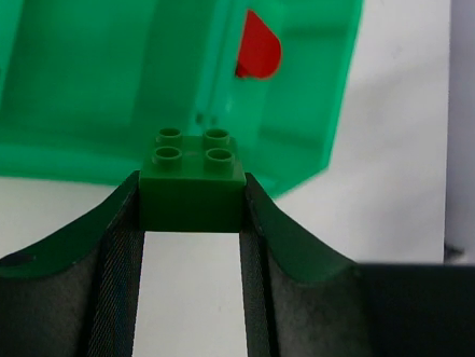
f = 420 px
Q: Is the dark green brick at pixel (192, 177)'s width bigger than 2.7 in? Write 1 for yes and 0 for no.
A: 0
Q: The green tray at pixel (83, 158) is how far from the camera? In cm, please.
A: 24.8 cm
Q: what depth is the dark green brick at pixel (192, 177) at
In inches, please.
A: 4.9 in
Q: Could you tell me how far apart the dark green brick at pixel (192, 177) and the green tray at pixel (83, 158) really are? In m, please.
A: 0.142 m
